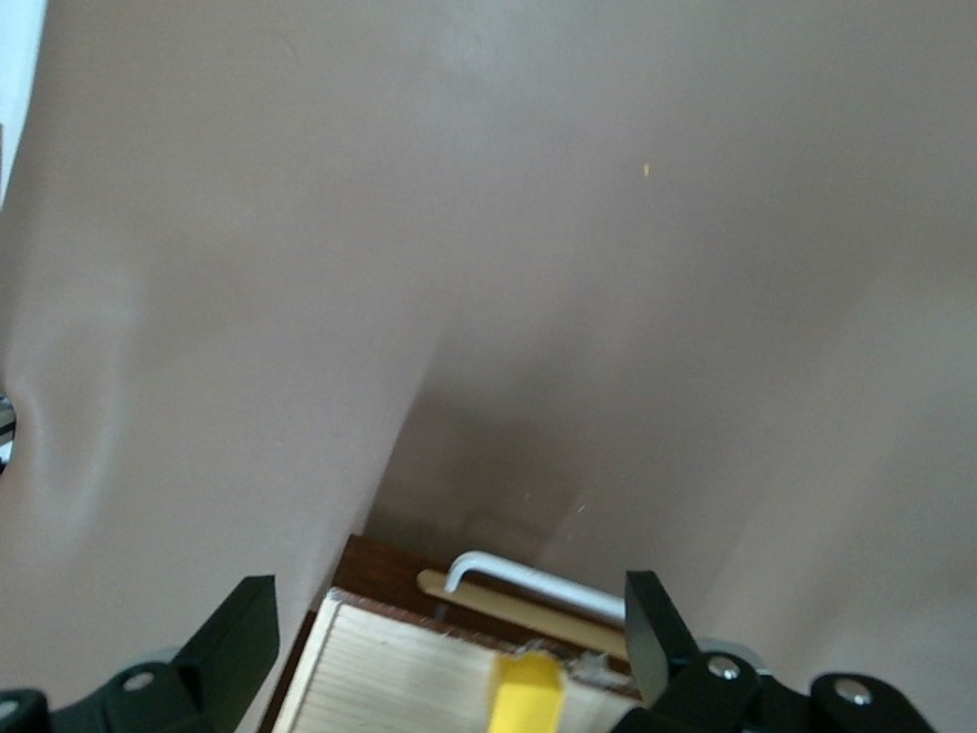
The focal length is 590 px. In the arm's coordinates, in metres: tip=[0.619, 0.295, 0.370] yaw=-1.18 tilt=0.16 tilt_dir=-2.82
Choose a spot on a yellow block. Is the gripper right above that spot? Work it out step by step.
Yellow block: pixel (527, 683)
Spot straight below the gripper: (479, 322)
Gap right in the image ~ 0.034 m
Gap up in the image ~ -0.237 m
Image right, in the arm's axes = (cos(yaw), sin(yaw)) = (cos(-1.18), sin(-1.18)) = (0.381, -0.925)
Image up, in the arm's axes = (-sin(yaw), cos(yaw)) = (0.925, 0.381)
Move = gap right * image right + gap up * image up = 0.034 * (0.381, -0.925) + (-0.237) * (0.925, 0.381) = (-0.206, -0.122) m
Goal = tip + move = (0.619, 0.295) + (-0.206, -0.122) = (0.413, 0.173) m
Length of the move = sqrt((-0.206)**2 + (-0.122)**2) = 0.239 m
Lined up (within 0.02 m)? 0.239 >= 0.02, so no
